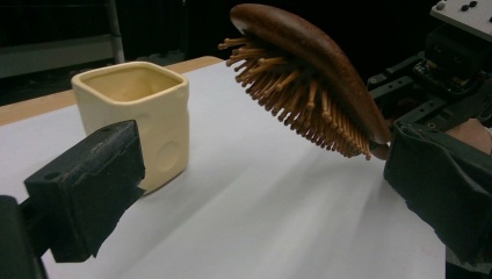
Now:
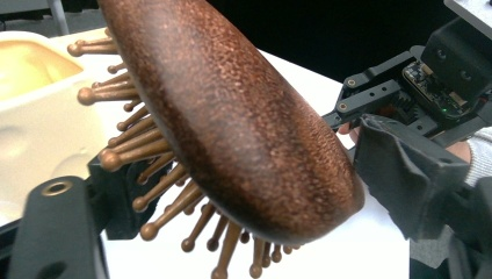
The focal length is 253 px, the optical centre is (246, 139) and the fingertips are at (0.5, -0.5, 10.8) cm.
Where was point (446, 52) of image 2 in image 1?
[440, 47]
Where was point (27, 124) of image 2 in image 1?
[152, 113]
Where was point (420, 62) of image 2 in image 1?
[426, 60]
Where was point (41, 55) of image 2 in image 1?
[149, 76]
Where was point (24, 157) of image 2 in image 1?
[149, 135]
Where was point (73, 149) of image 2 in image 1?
[171, 137]
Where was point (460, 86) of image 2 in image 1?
[457, 70]
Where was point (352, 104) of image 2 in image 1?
[376, 93]
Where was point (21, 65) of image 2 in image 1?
[136, 84]
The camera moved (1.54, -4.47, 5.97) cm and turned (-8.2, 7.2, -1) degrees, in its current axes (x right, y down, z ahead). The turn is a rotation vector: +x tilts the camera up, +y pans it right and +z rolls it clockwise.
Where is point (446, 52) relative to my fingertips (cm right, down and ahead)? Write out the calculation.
In image 1: (440, 47)
Lens distortion: small
Without the rotation = (440, 47) rotated by (8.2, -7.2, 1) degrees = (405, 17)
Disparity in x = 405 - 446 = -41 px
Pixels from centre = 405 - 246 = 159 px
Depth = (focal length · move right - pixels from centre · move ahead) / disparity = (253 · 1.54 - 159 · 5.97) / (-41) = (389.62 - 949.23) / (-41) = -559.61 / (-41) = 13.6 cm
Right of the camera ≈ 10.9 cm
Down from the camera ≈ -4.7 cm
Offset = (right, down, depth) - fingertips = (10.9, -4.7, 13.6) - (0.5, -0.5, 10.8) = (10.4, -4.2, 2.8) cm
Between the fingers? no
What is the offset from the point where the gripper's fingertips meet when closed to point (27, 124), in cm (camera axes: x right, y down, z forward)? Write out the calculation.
In image 1: (152, 113)
Lens distortion: small
Without the rotation = (152, 113) rotated by (8.2, -7.2, 1) degrees = (111, 71)
Disparity in x = 111 - 27 = 84 px
Pixels from centre = 111 - 246 = -135 px
Depth = (focal length · move right - pixels from centre · move ahead) / disparity = (253 · 1.54 - (-135) · 5.97) / 84 = (389.62 - (-805.95)) / 84 = 1195.57 / 84 = 14.2 cm
Right of the camera = (x - centre x) · depth / focal length = (27 - 246) · 14.2 / 253 = -12.3 cm
Down from the camera = (y - centre y) · depth / focal length = (124 - 139) · 14.2 / 253 = -0.8 cm
Offset = (right, down, depth) - fingertips = (-12.3, -0.8, 14.2) - (0.5, -0.5, 10.8) = (-12.8, -0.3, 3.4) cm
Between the fingers? no
